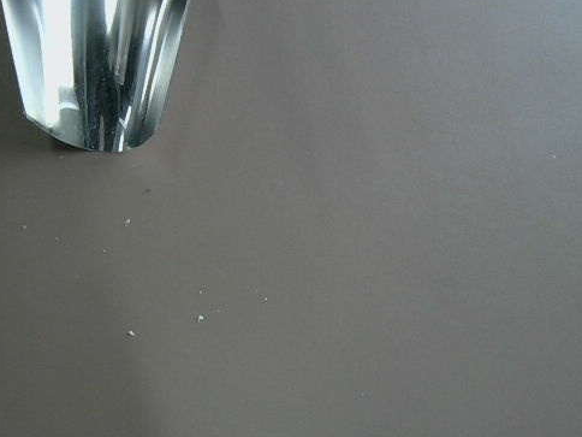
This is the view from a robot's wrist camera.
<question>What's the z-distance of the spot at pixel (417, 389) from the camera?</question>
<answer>Roughly 32.4 cm from the viewpoint.</answer>
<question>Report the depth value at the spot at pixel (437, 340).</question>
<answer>About 32.4 cm from the camera.</answer>
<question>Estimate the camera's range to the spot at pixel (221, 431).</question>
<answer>31.3 cm, roughly.</answer>
